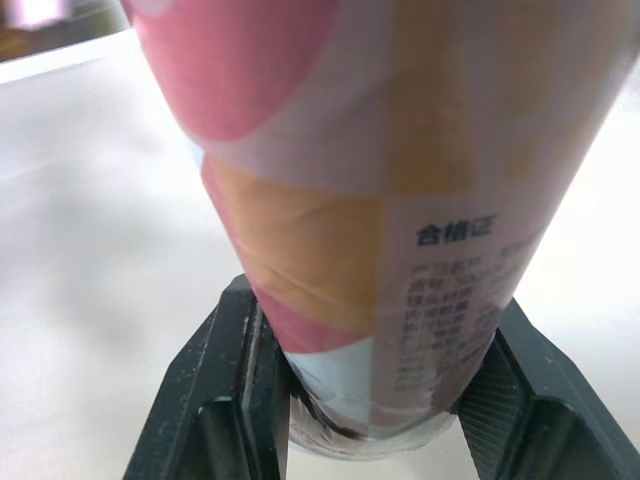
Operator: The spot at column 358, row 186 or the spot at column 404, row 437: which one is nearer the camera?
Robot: The spot at column 358, row 186, it seems.
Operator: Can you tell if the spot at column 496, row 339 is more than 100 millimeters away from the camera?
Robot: no
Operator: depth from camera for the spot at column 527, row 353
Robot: It's 61 millimeters away.
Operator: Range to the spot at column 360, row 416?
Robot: The spot at column 360, row 416 sits about 61 millimeters away.
